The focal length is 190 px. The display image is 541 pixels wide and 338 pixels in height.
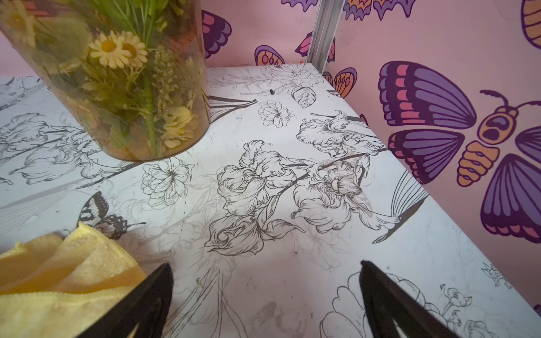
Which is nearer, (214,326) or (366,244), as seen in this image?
(214,326)

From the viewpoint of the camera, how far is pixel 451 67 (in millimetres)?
226

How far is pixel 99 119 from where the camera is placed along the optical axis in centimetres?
17.4

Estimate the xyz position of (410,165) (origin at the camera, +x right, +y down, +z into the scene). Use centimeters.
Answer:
(22.2, 0.0, 29.1)

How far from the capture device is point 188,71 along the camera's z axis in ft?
0.60

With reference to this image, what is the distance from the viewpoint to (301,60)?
43.5 centimetres

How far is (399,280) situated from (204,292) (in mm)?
169

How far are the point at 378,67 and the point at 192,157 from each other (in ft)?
1.07

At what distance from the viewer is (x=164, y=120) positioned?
0.642ft

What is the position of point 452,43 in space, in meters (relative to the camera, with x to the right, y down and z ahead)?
(0.218, -0.133, 0.221)

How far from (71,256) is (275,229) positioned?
0.16 metres

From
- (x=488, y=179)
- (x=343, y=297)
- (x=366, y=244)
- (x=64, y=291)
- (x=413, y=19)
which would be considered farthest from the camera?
(x=413, y=19)

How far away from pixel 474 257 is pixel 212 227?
0.26m

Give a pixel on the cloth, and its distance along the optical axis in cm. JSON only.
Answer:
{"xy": [73, 278], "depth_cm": 12.6}

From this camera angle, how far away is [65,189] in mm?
192

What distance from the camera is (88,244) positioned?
0.498 feet

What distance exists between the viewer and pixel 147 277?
7.7 cm

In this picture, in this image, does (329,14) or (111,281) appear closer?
(111,281)
